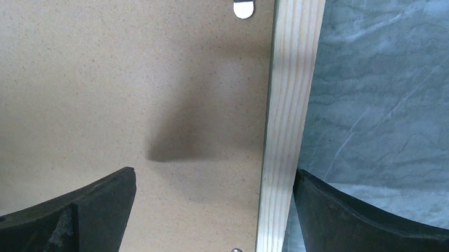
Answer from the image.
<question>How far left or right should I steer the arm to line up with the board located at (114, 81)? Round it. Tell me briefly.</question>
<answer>Close to 5 cm left.</answer>
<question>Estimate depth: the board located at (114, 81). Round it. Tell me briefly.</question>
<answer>Roughly 15 cm.</answer>
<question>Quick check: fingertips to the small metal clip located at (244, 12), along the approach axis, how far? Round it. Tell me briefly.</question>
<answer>Still 3 cm.</answer>
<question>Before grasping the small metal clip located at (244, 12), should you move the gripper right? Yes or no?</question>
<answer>Yes</answer>
